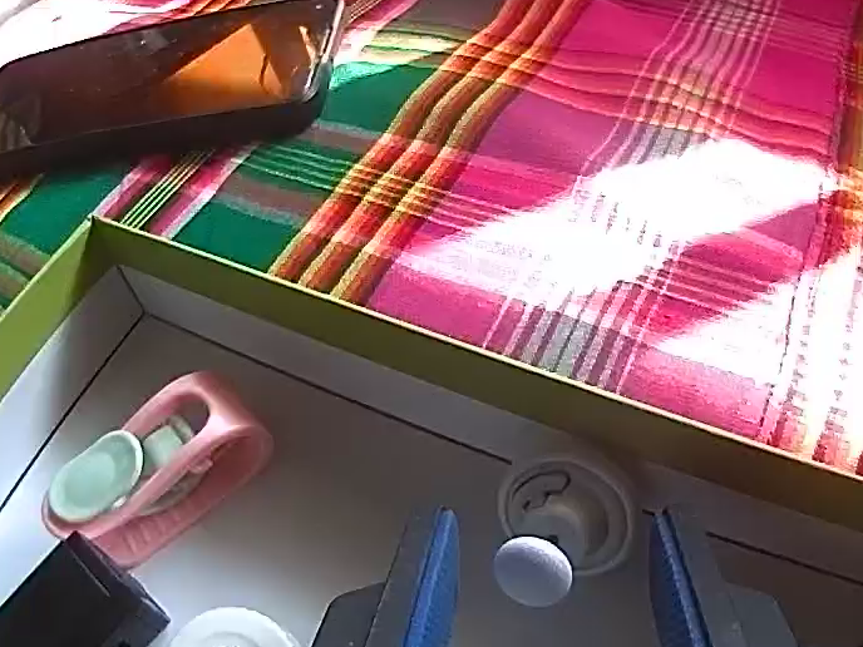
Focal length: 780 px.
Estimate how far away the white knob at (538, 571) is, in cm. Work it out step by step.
Actual size ≈ 1.2 cm
Endpoints: (494, 571), (572, 571)
Apparent size = 572 - 494 = 78 px
Depth = focal length · actual size / apparent size = 780 · 1.2 / 78 = 12.0 cm
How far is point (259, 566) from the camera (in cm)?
14.2
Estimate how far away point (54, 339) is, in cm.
15.3
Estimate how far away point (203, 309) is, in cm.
16.2
